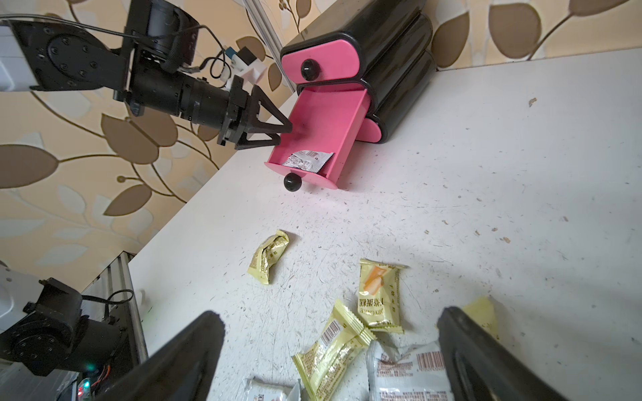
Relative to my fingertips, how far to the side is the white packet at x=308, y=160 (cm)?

left by 3 cm

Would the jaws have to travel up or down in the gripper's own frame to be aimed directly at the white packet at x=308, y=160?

down

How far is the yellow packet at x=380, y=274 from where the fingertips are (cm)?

roughly 17 cm

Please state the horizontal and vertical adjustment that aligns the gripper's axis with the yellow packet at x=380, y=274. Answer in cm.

right by 6 cm, down by 10 cm

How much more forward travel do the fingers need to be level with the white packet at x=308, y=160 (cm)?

roughly 29 cm

